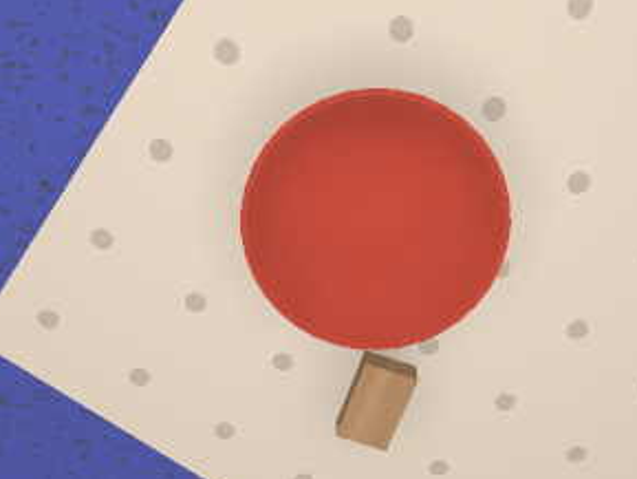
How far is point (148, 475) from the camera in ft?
1.416

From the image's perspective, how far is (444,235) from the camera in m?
0.369

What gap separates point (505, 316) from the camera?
38.7 cm

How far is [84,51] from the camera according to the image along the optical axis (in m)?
0.358

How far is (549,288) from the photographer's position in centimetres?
38.1

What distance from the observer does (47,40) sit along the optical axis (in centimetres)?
35.8

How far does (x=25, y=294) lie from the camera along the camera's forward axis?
1.300 feet

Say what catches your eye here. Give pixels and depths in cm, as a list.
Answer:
- block (375,400): 38.7 cm
- bowl (375,219): 37.0 cm

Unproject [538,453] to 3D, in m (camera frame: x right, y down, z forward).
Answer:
(0.134, 0.130, 0.413)

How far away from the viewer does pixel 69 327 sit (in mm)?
401
